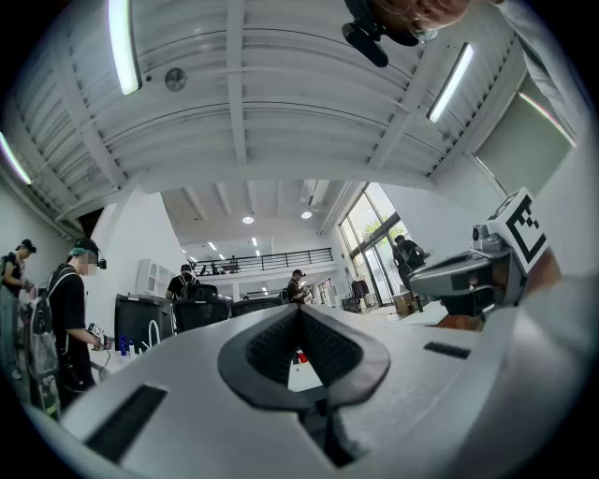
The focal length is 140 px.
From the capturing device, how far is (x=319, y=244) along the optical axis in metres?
7.572

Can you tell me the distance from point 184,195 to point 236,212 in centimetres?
250.7

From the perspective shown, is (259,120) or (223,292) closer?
(259,120)

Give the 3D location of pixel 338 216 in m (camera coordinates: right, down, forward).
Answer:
(1.923, -0.979, 6.685)

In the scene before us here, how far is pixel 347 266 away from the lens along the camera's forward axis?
20.939 feet

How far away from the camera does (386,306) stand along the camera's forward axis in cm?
444.2

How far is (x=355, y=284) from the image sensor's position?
18.261 feet

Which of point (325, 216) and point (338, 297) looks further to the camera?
point (325, 216)

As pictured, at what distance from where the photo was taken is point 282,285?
21.967 feet

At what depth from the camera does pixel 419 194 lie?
283.5 cm

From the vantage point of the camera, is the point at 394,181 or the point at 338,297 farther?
the point at 338,297

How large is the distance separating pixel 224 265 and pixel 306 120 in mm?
6827

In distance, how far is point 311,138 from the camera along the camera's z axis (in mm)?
1524

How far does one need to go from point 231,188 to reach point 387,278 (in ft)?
22.802

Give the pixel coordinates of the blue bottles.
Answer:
(123, 346)

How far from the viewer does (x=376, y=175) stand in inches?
77.20

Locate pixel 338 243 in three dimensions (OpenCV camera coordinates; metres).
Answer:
(1.987, 0.362, 6.935)

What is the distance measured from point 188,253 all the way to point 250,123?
7.167 meters
